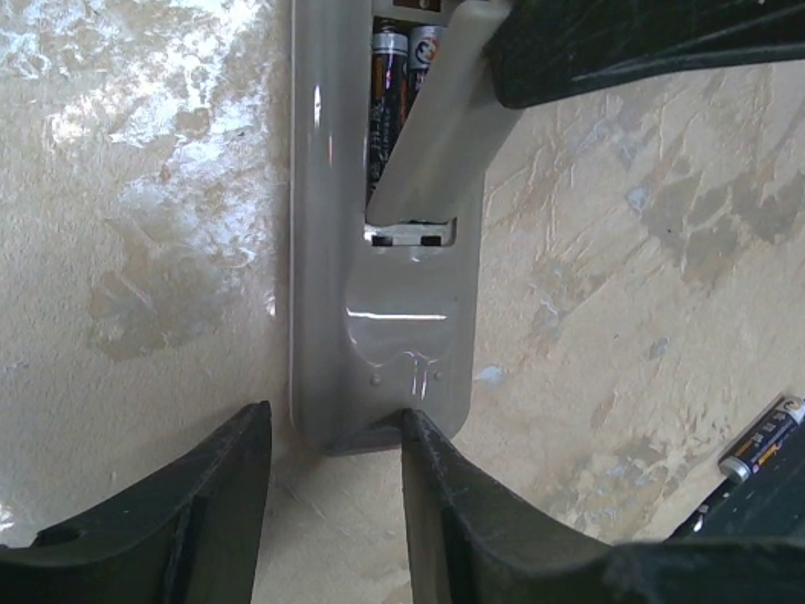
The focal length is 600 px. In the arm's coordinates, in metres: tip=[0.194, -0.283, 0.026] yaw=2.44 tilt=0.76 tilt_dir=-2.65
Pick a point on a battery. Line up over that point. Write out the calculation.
Battery: at (762, 441)
Spot straight below the gripper: (334, 418)
Offset right in the image ≈ 0.181 m
Offset up in the image ≈ -0.033 m
Image right, in the arm's axes = (cos(yaw), sin(yaw)) = (cos(2.44), sin(2.44)) = (-0.764, 0.645)
Image up, in the arm's axes = (-sin(yaw), cos(yaw)) = (-0.645, -0.764)
Move = offset right * image right + offset up * image up = 0.181 * (-0.764, 0.645) + (-0.033) * (-0.645, -0.764) = (-0.117, 0.142) m
Target = tip + move = (0.194, -0.283) + (-0.117, 0.142) = (0.077, -0.141) m
Distance to move = sqrt((-0.117)^2 + 0.142^2) = 0.184 m
Lined up before moving (within 0.02 m)? 0.184 >= 0.02, so no
